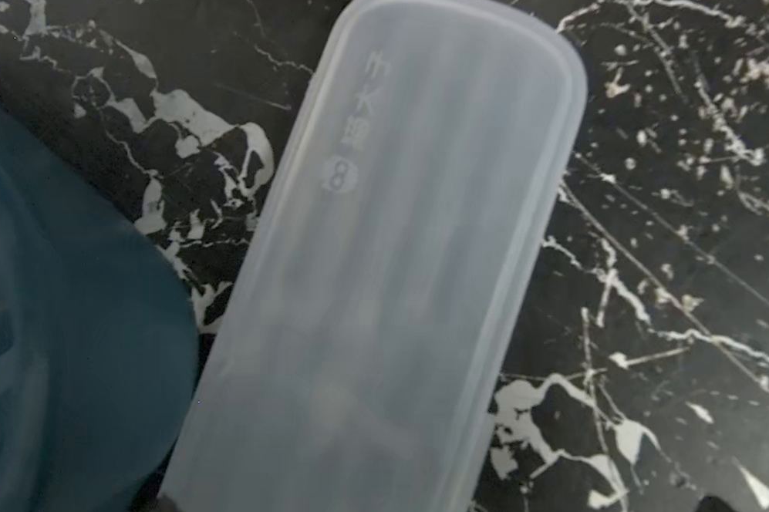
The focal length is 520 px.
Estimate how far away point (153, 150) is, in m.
0.171
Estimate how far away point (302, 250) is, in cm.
15.2
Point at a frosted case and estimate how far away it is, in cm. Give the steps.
Location: (421, 230)
Opposite edges: (224, 322), (487, 410)
Size in pixels = √((487 - 224)² + (410 - 322)²) = 277 px
Physical size ≈ 8.0 cm
Distance from the camera = focal length × physical size / size in pixels = 520 × 8.0 / 277 = 15.0 cm
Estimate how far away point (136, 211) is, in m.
0.169
